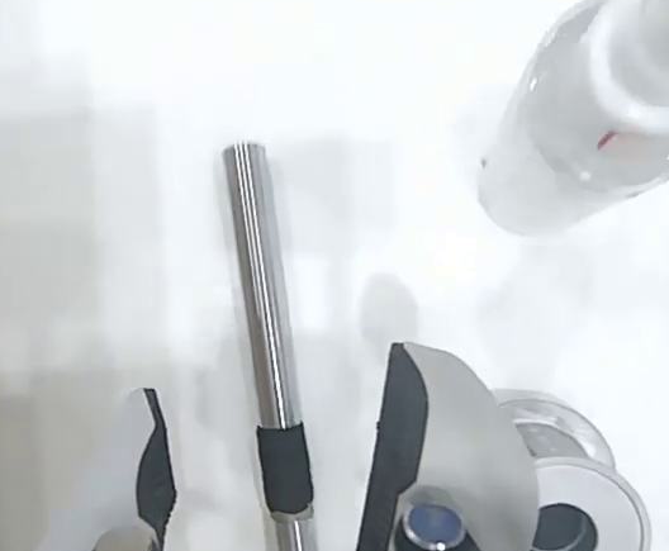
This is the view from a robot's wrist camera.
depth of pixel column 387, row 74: 230 mm
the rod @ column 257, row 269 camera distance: 225 mm
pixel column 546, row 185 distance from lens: 152 mm
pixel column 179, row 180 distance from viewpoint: 242 mm
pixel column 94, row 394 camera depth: 249 mm
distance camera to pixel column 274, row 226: 230 mm
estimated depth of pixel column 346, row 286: 232 mm
